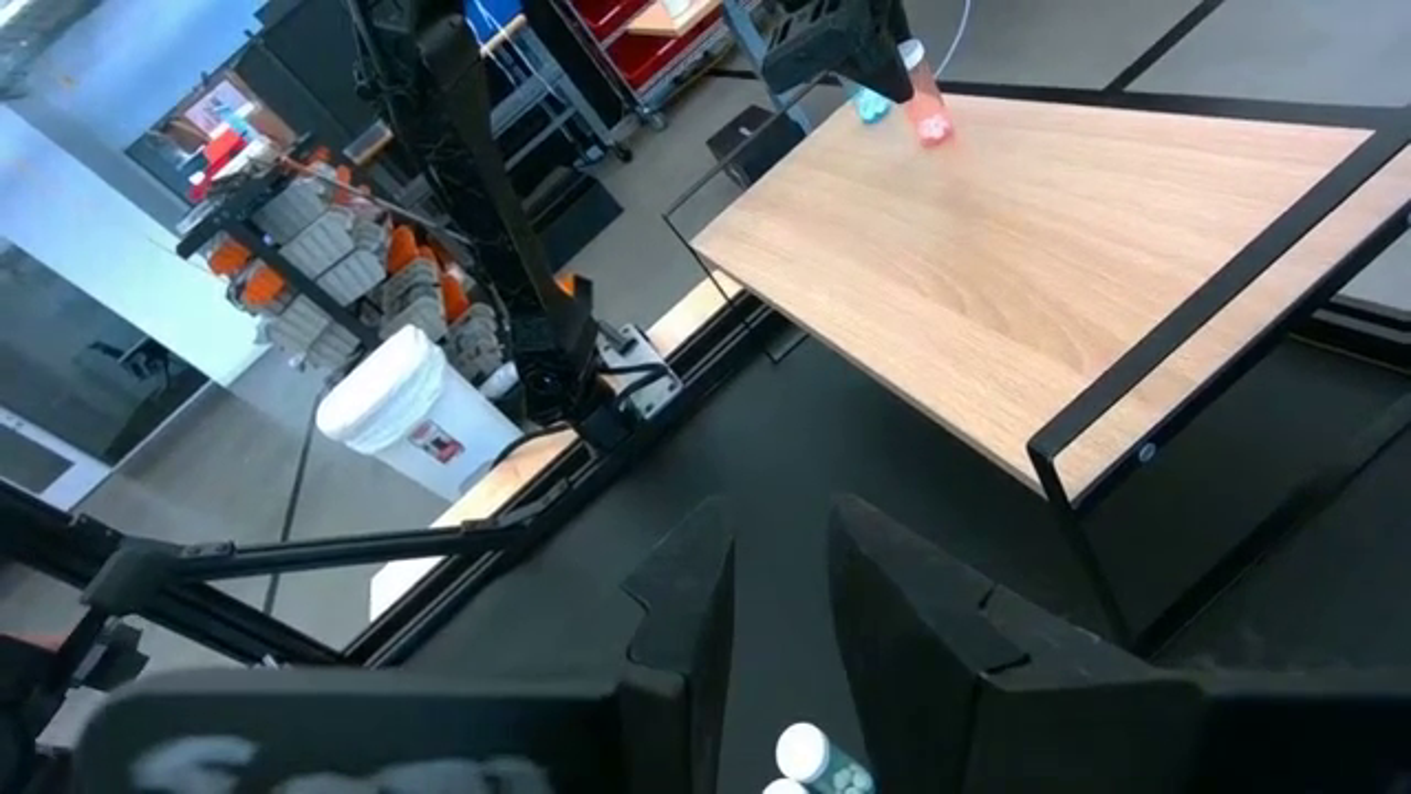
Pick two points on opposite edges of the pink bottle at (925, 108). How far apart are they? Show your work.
Actual span ≈ 6.8 cm
Opposite edges: (901, 45), (939, 144)
Span in the image = √((939 - 901)² + (144 - 45)²) = 106 px
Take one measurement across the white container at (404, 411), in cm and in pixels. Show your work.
Actual span ≈ 37.8 cm
Opposite edges: (382, 458), (461, 378)
Span in the image = √((461 - 382)² + (458 - 378)²) = 112 px
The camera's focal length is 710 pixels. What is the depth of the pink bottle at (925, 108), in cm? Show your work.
Distance = focal length · actual span / span in the image = 710 · 6.8 / 106 = 45.5 cm
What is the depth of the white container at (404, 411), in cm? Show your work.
Distance = focal length · actual span / span in the image = 710 · 37.8 / 112 = 239.6 cm
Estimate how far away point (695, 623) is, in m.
0.065
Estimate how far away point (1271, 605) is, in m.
0.322
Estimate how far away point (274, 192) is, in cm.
237.3
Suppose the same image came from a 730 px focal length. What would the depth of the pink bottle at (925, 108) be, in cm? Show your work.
Distance = focal length · actual span / span in the image = 730 · 6.8 / 106 = 46.8 cm
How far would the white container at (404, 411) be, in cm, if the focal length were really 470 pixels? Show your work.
Distance = focal length · actual span / span in the image = 470 · 37.8 / 112 = 158.6 cm
